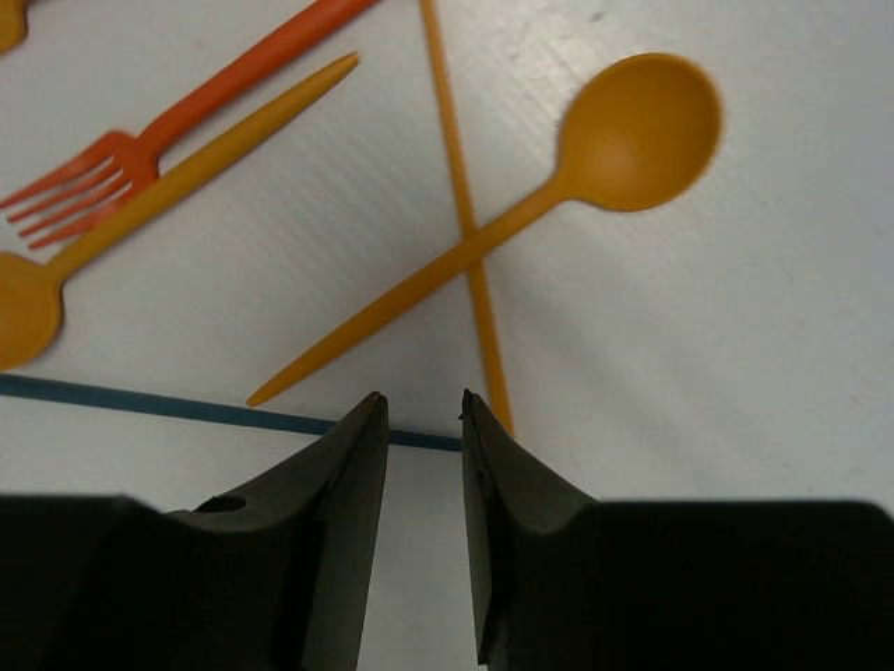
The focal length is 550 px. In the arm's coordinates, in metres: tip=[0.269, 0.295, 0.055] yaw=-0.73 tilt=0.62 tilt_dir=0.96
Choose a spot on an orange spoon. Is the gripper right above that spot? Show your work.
Orange spoon: at (636, 133)
Where the gripper would land: (440, 357)
Error right in the image ≈ 0.058 m
Error up in the image ≈ 0.072 m
Image right, in the arm's axes = (cos(yaw), sin(yaw)) = (cos(-0.73), sin(-0.73)) = (0.745, -0.667)
Image up, in the arm's axes = (-sin(yaw), cos(yaw)) = (0.667, 0.745)
Move = error right × image right + error up × image up = 0.058 × (0.745, -0.667) + 0.072 × (0.667, 0.745) = (0.091, 0.015) m
Goal = tip + move = (0.269, 0.295) + (0.091, 0.015) = (0.360, 0.310) m
Distance to move = √(0.091² + 0.015²) = 0.092 m
Lined up (within 0.02 m)? 0.092 ≥ 0.02, so no
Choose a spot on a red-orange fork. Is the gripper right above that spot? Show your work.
Red-orange fork: at (141, 161)
Where the gripper would land: (440, 357)
Error right in the image ≈ -0.097 m
Error up in the image ≈ 0.065 m
Image right, in the arm's axes = (cos(yaw), sin(yaw)) = (cos(-0.73), sin(-0.73)) = (0.745, -0.667)
Image up, in the arm's axes = (-sin(yaw), cos(yaw)) = (0.667, 0.745)
Move = error right × image right + error up × image up = -0.097 × (0.745, -0.667) + 0.065 × (0.667, 0.745) = (-0.029, 0.113) m
Goal = tip + move = (0.269, 0.295) + (-0.029, 0.113) = (0.240, 0.408) m
Distance to move = √((-0.029)² + 0.113²) = 0.117 m
Lined up (within 0.02 m)? 0.117 ≥ 0.02, so no
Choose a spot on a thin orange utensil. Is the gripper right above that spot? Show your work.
Thin orange utensil: at (461, 210)
Where the gripper would land: (440, 357)
Error right in the image ≈ 0.007 m
Error up in the image ≈ 0.049 m
Image right, in the arm's axes = (cos(yaw), sin(yaw)) = (cos(-0.73), sin(-0.73)) = (0.745, -0.667)
Image up, in the arm's axes = (-sin(yaw), cos(yaw)) = (0.667, 0.745)
Move = error right × image right + error up × image up = 0.007 × (0.745, -0.667) + 0.049 × (0.667, 0.745) = (0.038, 0.032) m
Goal = tip + move = (0.269, 0.295) + (0.038, 0.032) = (0.307, 0.327) m
Distance to move = √(0.038² + 0.032²) = 0.050 m
Lined up (within 0.02 m)? 0.050 ≥ 0.02, so no
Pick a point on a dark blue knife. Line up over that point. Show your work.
Dark blue knife: at (141, 406)
Where the gripper would land: (440, 357)
Error right in the image ≈ -0.115 m
Error up in the image ≈ -0.024 m
Image right, in the arm's axes = (cos(yaw), sin(yaw)) = (cos(-0.73), sin(-0.73)) = (0.745, -0.667)
Image up, in the arm's axes = (-sin(yaw), cos(yaw)) = (0.667, 0.745)
Move = error right × image right + error up × image up = -0.115 × (0.745, -0.667) + (-0.024) × (0.667, 0.745) = (-0.102, 0.059) m
Goal = tip + move = (0.269, 0.295) + (-0.102, 0.059) = (0.167, 0.354) m
Distance to move = √((-0.102)² + 0.059²) = 0.118 m
Already lined up (within 0.02 m)? 0.118 ≥ 0.02, so no
